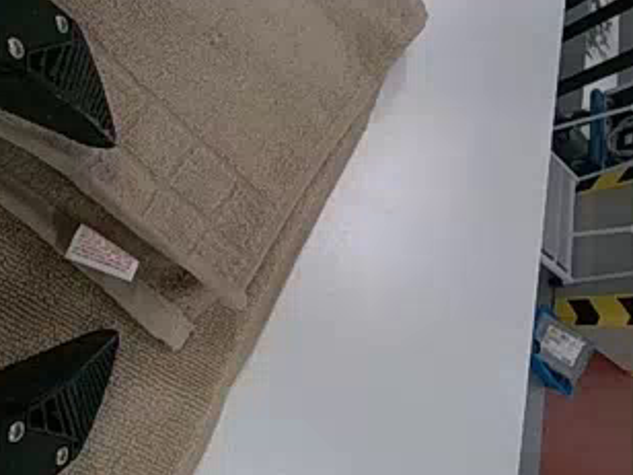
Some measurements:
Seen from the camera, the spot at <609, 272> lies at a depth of 193.8 cm.
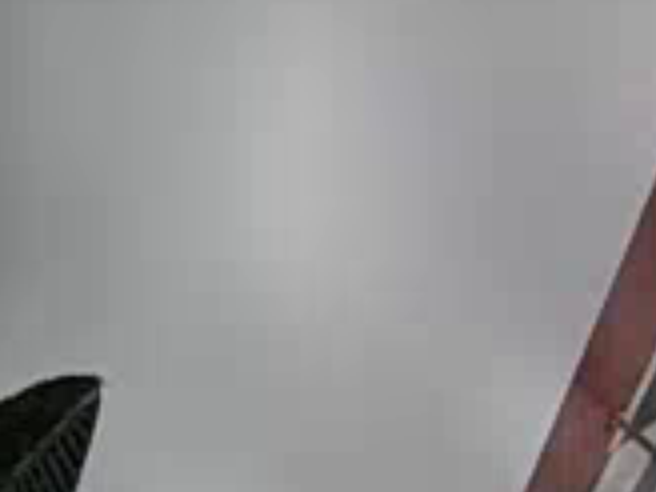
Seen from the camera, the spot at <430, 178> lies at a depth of 37.5 cm.
